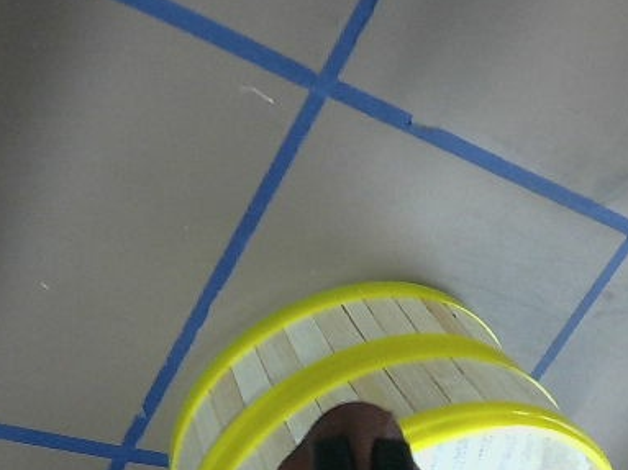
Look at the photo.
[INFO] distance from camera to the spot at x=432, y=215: 429 mm
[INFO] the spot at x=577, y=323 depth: 509 mm
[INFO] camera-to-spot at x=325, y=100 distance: 375 mm
